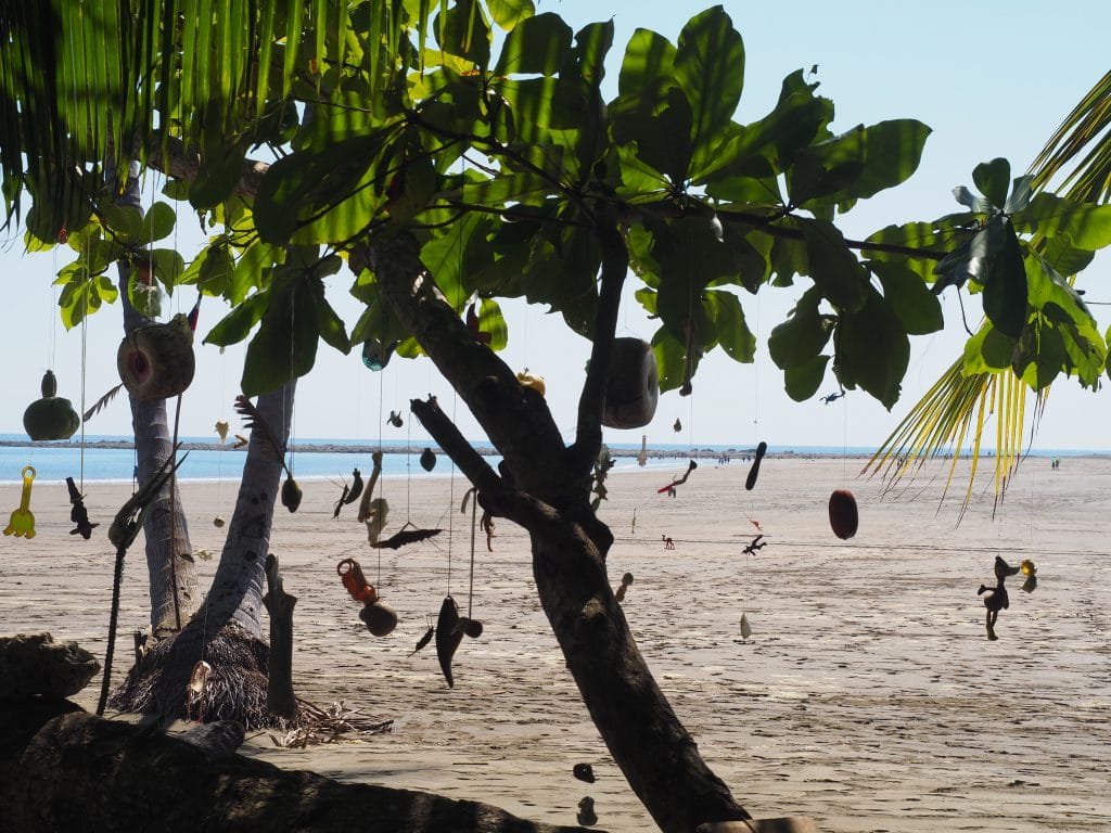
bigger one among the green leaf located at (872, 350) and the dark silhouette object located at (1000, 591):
The green leaf
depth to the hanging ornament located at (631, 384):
3.5 meters
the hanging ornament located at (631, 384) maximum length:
0.2 meters
